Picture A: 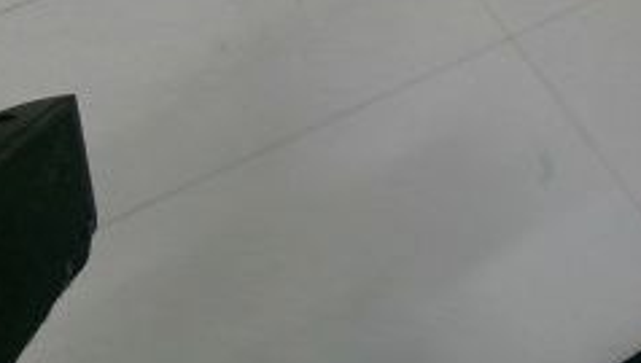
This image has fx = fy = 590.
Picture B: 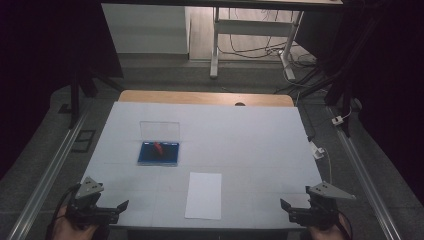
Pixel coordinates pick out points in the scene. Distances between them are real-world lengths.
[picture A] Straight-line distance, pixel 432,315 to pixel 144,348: 82 mm.
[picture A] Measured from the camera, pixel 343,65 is 202 mm away.
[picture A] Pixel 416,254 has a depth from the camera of 177 mm.
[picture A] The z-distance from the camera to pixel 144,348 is 167 mm.
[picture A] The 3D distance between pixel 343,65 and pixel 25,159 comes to 141 mm.
